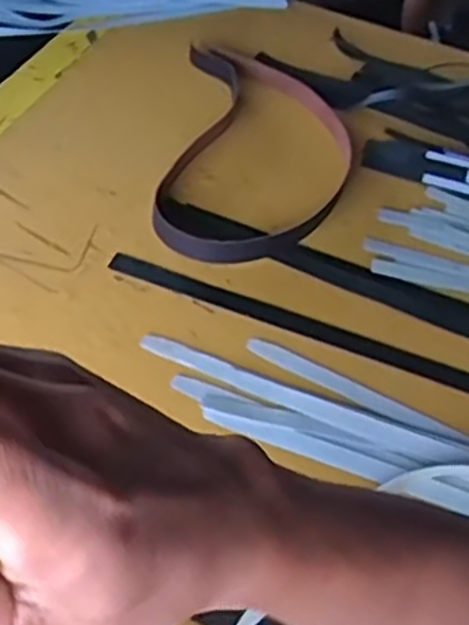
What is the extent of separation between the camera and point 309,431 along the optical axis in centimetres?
83.1

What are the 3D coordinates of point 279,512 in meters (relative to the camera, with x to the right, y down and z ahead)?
(0.015, 0.066, 0.272)

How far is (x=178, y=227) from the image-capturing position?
988mm

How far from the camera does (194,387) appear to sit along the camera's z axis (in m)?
0.857

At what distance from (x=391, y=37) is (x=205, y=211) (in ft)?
1.797

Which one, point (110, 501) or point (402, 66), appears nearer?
point (110, 501)

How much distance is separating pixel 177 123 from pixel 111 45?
0.252m

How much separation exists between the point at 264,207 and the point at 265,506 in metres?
0.802

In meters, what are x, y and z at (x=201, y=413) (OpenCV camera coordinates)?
(-0.035, 0.105, 0.841)

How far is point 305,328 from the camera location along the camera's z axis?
91.5 centimetres

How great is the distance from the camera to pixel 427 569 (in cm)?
33.5

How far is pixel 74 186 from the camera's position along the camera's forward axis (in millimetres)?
1024

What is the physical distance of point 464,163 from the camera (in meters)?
1.128

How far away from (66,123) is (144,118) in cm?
11.4

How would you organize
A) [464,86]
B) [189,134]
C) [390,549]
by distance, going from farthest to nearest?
[464,86], [189,134], [390,549]

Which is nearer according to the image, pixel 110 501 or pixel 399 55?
pixel 110 501

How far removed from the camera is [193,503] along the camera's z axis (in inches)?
9.15

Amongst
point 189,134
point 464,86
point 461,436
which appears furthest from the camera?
point 464,86

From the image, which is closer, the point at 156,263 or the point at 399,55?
the point at 156,263

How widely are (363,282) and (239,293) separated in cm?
15.6

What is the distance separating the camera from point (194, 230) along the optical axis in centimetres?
100.3

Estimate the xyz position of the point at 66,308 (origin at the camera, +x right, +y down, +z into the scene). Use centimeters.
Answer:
(-19.3, -0.5, 89.0)

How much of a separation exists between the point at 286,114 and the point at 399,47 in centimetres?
29.4
